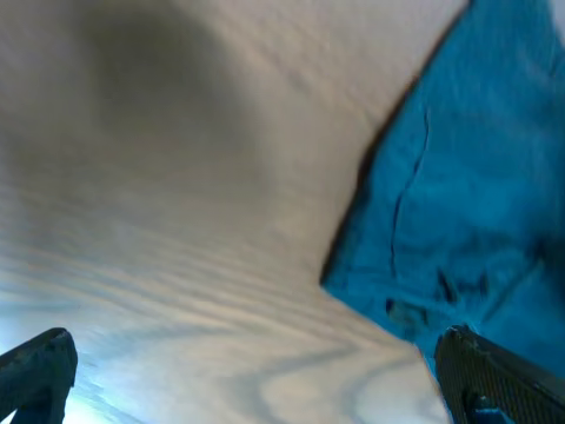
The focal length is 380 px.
Less than 0.2 m between the lens and point x=462, y=296?
Answer: no
Relative to the camera, is point x=517, y=204 farther off than point x=143, y=277?
Answer: yes
What's the depth to point x=350, y=363? A rough figure will do. Use a full sentence.
Answer: The picture puts point x=350, y=363 at a depth of 0.32 m.
whether point x=121, y=402 is farther from the viewer than point x=271, y=278
Answer: no
Work out how far point x=305, y=70 is from the camera's viewpoint. A rough figure will do. Use a full sentence.
Answer: The camera sees point x=305, y=70 at a depth of 0.29 m.
Say how far point x=305, y=70 is from point x=121, y=402. A rough figure will do. Use a full sentence.
Answer: The straight-line distance between point x=305, y=70 and point x=121, y=402 is 0.26 m.
Let me check the distance from point x=462, y=296 to point x=143, y=277. A rough figure will do. Use a full sentence.
Answer: Measured in 3D, the distance from point x=462, y=296 to point x=143, y=277 is 0.30 m.
